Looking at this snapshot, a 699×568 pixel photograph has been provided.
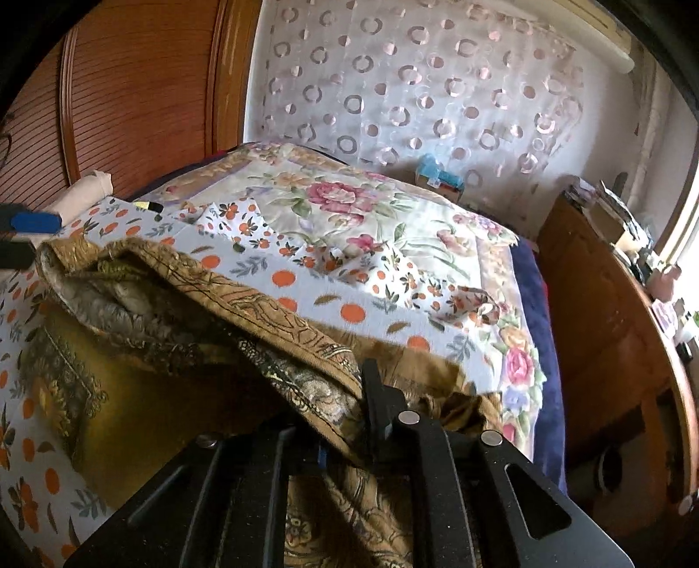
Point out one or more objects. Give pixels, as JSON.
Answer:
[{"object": "wooden wardrobe", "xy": [131, 88]}]

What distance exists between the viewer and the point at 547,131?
1109 millimetres

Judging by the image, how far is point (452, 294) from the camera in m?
0.745

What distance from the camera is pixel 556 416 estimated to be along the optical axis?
535 mm

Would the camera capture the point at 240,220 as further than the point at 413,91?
No

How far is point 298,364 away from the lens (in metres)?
0.092

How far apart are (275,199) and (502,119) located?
4.743 feet

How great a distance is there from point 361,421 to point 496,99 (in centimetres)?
184.8

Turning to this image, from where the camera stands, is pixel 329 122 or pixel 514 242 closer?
pixel 514 242

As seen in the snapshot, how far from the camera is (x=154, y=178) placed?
774 mm

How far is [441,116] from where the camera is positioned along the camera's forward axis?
135.2 centimetres

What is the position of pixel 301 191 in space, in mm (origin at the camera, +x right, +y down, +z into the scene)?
(-183, -418, 982)

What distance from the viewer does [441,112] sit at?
4.361 feet

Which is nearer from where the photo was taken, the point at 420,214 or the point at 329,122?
the point at 420,214

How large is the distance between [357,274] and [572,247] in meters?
1.397

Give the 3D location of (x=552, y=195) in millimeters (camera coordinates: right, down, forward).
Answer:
(1395, -711, 1381)

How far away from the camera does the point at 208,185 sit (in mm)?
852

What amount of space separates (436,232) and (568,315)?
88.8cm
